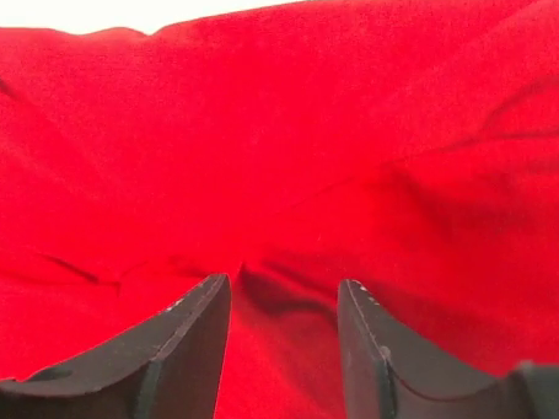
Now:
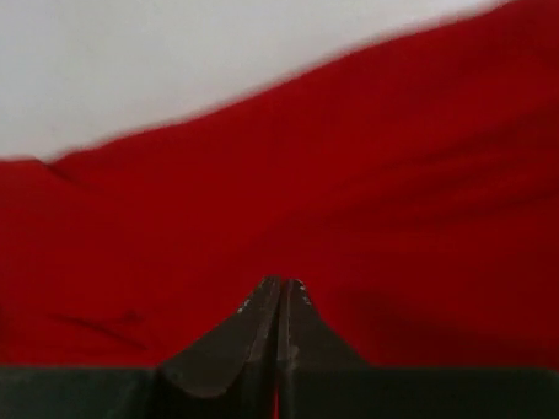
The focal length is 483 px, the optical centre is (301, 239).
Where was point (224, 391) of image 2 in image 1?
on the gripper
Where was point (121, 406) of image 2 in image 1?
on the gripper
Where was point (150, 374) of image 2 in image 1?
on the gripper
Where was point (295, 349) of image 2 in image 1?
on the gripper
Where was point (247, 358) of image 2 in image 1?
on the gripper
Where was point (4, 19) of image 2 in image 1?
out of view
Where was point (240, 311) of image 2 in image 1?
on the gripper
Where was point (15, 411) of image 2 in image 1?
on the gripper
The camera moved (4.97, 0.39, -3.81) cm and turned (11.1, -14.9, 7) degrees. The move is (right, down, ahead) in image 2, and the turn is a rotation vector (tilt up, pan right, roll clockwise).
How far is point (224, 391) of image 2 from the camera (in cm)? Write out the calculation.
In image 1: it moves with the camera, so can't triangulate
Depth by eye: about 6.3 cm
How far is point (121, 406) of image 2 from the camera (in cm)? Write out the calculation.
In image 1: it moves with the camera, so can't triangulate
Depth by eye: about 3.4 cm
